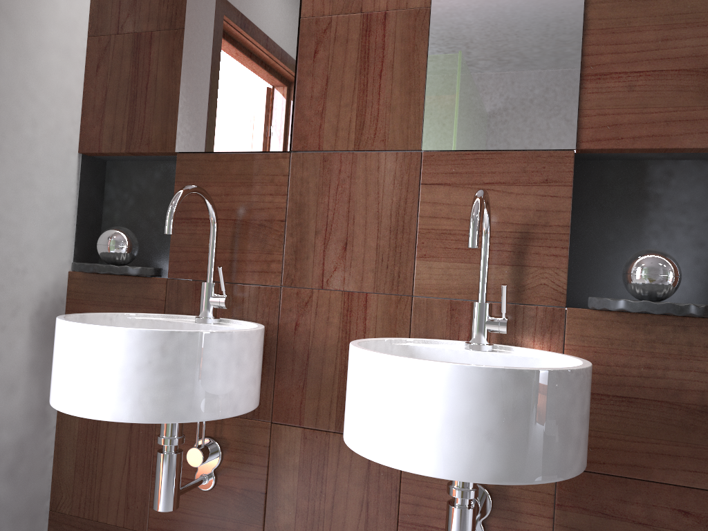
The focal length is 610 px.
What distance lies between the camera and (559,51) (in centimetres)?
125

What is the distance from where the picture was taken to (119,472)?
156cm

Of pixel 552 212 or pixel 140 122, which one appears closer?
pixel 552 212

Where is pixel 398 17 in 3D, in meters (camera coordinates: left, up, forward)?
(-0.10, 0.55, 1.37)

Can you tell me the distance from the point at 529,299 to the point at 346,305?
1.30 ft

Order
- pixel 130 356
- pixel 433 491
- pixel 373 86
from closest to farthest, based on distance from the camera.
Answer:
pixel 130 356
pixel 433 491
pixel 373 86

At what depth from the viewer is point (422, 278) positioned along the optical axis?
52.2 inches

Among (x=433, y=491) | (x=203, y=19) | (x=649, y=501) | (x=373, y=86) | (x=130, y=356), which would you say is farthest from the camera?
(x=203, y=19)

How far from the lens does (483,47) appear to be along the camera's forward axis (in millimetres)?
1303

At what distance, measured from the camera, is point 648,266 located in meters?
1.13

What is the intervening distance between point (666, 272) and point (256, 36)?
41.4 inches

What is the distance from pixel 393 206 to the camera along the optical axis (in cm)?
136

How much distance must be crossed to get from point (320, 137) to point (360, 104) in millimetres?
118

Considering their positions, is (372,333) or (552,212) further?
(372,333)

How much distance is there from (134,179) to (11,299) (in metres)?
0.46

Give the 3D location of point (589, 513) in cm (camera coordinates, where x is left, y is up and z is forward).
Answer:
(-46, -48, 120)

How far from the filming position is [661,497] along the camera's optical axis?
1157mm

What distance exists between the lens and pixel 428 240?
1.33 meters

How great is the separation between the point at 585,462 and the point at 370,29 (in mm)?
1003

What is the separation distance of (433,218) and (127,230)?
788mm

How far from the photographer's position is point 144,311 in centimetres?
155

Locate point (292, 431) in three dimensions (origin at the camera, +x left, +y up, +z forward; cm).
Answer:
(14, -38, 141)

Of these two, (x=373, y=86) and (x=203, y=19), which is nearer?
(x=373, y=86)
